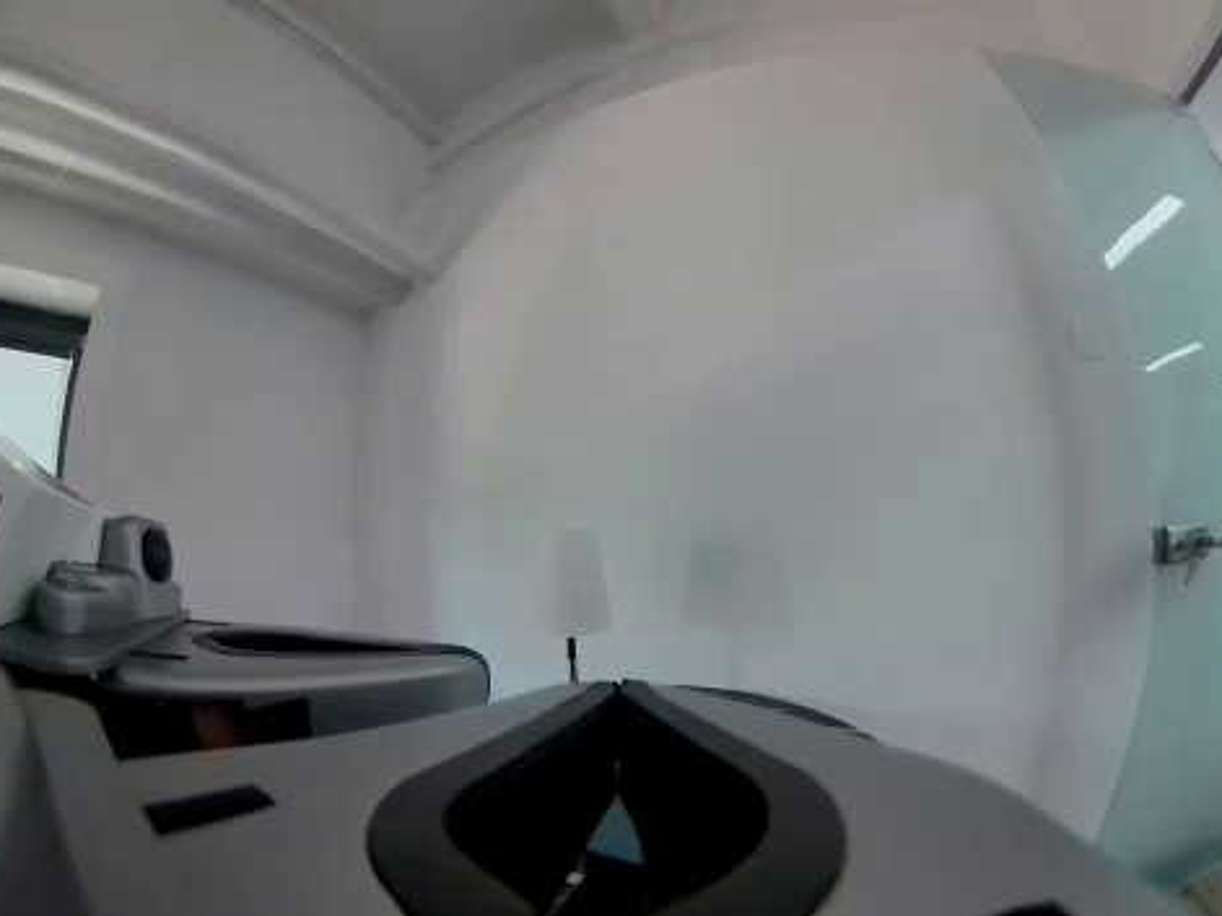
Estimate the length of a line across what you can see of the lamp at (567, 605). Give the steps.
Physical span ~ 10.6 cm
Endpoints: (546, 609), (607, 600)
Span in pixels = sqrt((607 - 546)**2 + (609 - 600)**2) = 62 px
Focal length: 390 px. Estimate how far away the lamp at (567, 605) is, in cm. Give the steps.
Depth = focal length * physical span / span in pixels = 390 * 10.6 / 62 = 66.7 cm
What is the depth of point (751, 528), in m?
0.819
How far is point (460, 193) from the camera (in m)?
1.289
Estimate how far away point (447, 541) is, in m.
1.168
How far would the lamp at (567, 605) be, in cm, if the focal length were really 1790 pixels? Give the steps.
Depth = focal length * physical span / span in pixels = 1790 * 10.6 / 62 = 306.0 cm
